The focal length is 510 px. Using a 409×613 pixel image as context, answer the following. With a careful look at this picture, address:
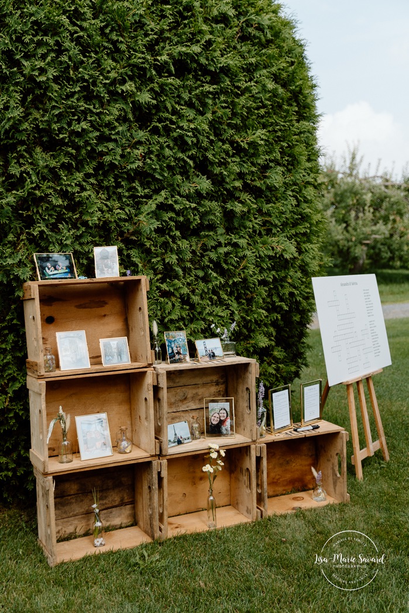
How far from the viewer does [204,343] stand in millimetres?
3506

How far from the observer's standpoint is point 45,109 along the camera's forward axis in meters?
3.12

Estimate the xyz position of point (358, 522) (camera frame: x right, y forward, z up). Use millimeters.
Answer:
(984, 3232, -1377)

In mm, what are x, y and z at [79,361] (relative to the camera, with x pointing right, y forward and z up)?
(-743, 3023, -329)

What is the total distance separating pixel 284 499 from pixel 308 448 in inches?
17.4

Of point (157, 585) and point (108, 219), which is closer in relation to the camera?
point (157, 585)

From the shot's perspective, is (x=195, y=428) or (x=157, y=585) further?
(x=195, y=428)

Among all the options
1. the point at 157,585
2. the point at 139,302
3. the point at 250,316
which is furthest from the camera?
the point at 250,316

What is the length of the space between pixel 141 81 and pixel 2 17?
0.89 metres

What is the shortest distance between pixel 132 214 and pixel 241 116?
1.23 metres

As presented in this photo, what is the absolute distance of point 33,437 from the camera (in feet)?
10.1

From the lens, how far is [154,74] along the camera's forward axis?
3.39 meters

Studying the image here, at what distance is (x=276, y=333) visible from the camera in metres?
4.27

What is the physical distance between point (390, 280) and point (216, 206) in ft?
58.6

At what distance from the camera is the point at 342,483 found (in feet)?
11.9

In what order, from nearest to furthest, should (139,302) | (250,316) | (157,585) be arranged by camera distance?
(157,585) < (139,302) < (250,316)

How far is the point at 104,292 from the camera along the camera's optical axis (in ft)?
11.0

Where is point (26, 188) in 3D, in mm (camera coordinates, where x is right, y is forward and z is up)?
(-1075, 3066, 716)

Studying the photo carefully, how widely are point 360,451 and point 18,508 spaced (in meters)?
2.56

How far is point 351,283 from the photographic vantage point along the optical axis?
4141 millimetres

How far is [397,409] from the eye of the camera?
18.6 feet

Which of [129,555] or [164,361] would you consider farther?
[164,361]

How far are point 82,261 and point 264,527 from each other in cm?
207
